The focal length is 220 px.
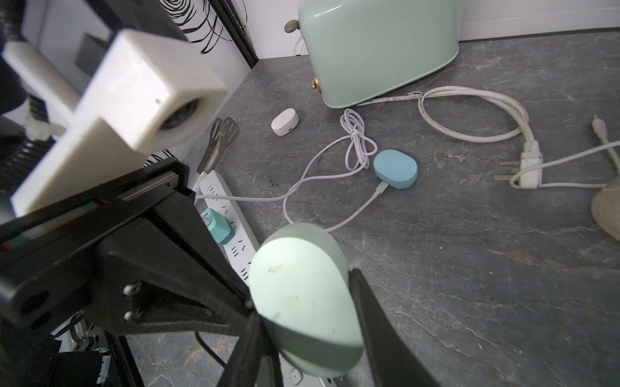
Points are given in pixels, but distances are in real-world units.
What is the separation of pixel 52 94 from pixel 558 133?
43.8cm

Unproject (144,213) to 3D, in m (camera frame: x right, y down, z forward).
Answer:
(-0.081, 0.010, 0.109)

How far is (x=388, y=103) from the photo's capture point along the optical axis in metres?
0.406

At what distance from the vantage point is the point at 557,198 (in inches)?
9.33

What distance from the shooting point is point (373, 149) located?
0.369 meters

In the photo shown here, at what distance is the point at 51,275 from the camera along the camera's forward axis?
8.1 centimetres

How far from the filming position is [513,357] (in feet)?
0.658

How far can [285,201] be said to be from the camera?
0.388 m

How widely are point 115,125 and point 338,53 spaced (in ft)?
1.184

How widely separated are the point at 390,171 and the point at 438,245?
0.352ft

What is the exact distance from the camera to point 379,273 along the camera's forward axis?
0.277 metres

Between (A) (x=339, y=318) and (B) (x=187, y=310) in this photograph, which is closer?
(A) (x=339, y=318)

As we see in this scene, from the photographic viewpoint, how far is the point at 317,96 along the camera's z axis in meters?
0.531

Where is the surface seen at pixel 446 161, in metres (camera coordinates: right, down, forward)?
(0.203, -0.040, 0.313)

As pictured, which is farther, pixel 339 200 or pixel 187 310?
pixel 339 200

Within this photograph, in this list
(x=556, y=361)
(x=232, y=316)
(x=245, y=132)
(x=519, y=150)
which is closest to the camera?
(x=232, y=316)

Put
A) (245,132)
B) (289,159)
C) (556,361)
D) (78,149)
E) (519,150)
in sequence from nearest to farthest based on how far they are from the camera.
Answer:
(78,149), (556,361), (519,150), (289,159), (245,132)

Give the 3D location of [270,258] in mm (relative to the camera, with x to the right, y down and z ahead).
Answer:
(-13, 24, 81)

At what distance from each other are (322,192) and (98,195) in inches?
11.99

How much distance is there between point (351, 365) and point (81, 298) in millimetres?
125

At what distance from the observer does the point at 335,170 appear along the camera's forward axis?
15.33 inches

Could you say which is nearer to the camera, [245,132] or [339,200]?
[339,200]

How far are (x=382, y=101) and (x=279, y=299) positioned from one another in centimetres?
40.7
